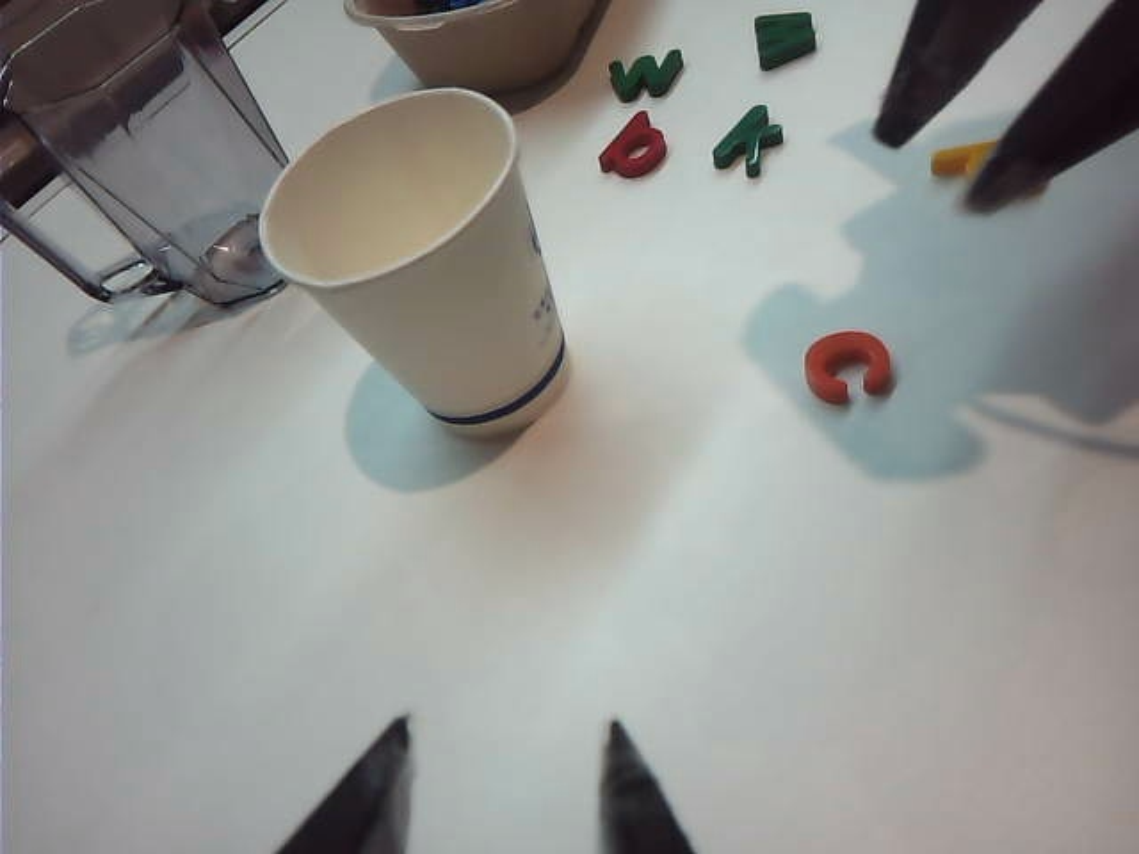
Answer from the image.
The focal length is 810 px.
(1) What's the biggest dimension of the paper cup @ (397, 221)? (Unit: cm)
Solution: Best guess, 9.4cm.
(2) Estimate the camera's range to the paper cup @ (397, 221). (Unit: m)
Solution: 0.255m or so.
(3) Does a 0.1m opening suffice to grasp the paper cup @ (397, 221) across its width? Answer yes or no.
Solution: Yes
